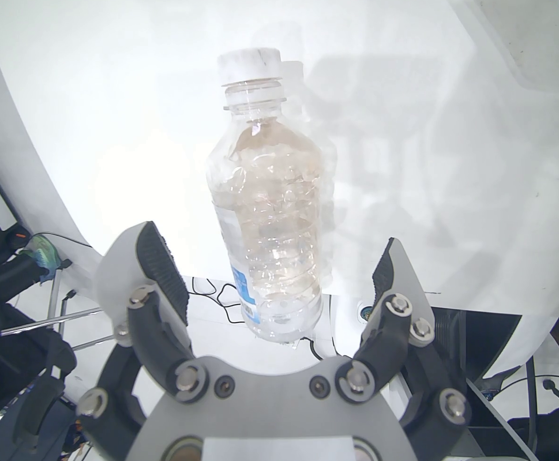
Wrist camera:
Operator: Compute the depth of point (165, 316) in camera coordinates.
[A] 39 millimetres
[B] 157 millimetres
[C] 78 millimetres
[D] 20 millimetres
Robot: [C]
Operator: Could you tell me how far apart point (427, 17) and point (40, 180) really are?
[A] 1699 millimetres
[B] 775 millimetres
[C] 523 millimetres
[D] 1147 millimetres
Robot: [A]
Operator: Distance from point (165, 316) to point (404, 262)?
[A] 105 millimetres
[B] 63 millimetres
[C] 175 millimetres
Robot: [A]
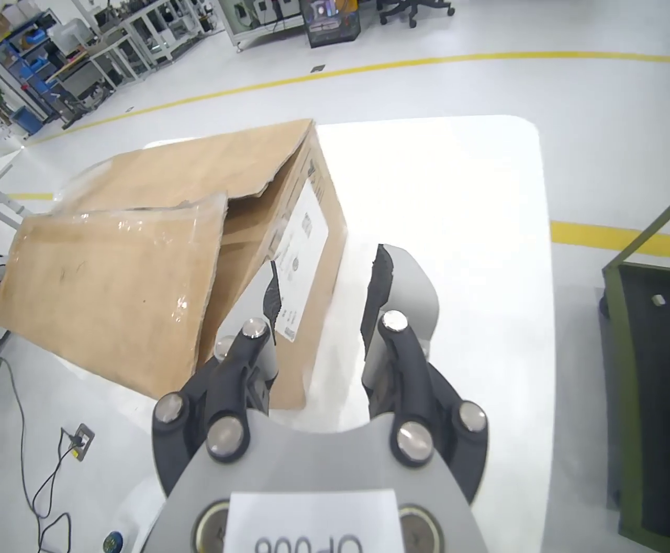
Operator: Compute the depth of the white label at (306, 246) in camera coordinates.
[A] 52 millimetres
[B] 226 millimetres
[C] 109 millimetres
Robot: [B]
Operator: Could you tell me how far apart point (287, 129) and point (226, 68) really are?
[A] 3500 millimetres
[B] 1742 millimetres
Robot: [A]
Operator: Distance from point (71, 476) to the white label at (306, 246)?
[A] 2277 millimetres
[B] 1502 millimetres
[C] 990 millimetres
Robot: [B]
